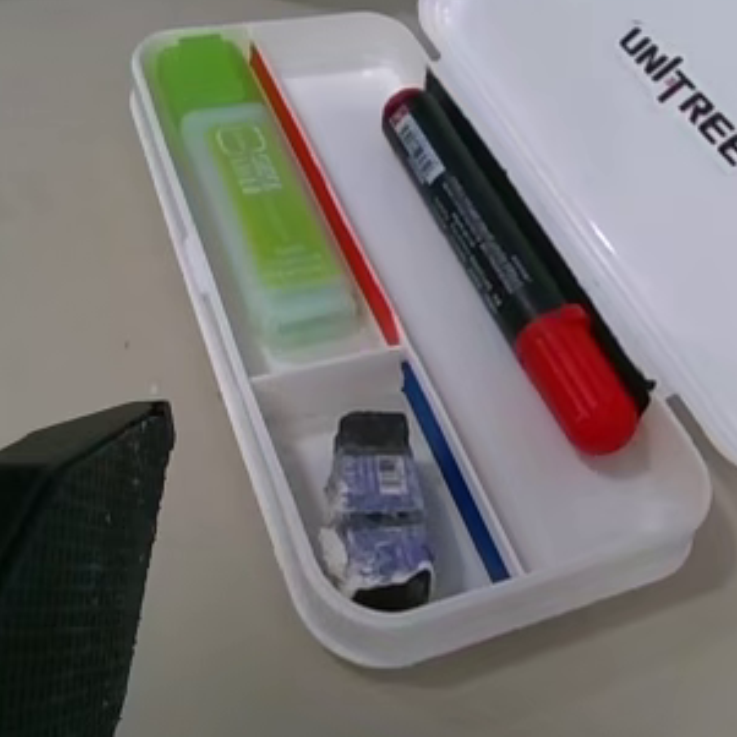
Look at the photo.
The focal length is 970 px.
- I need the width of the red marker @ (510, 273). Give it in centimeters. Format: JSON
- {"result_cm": 1.6}
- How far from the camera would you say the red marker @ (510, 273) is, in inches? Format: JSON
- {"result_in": 9.2}
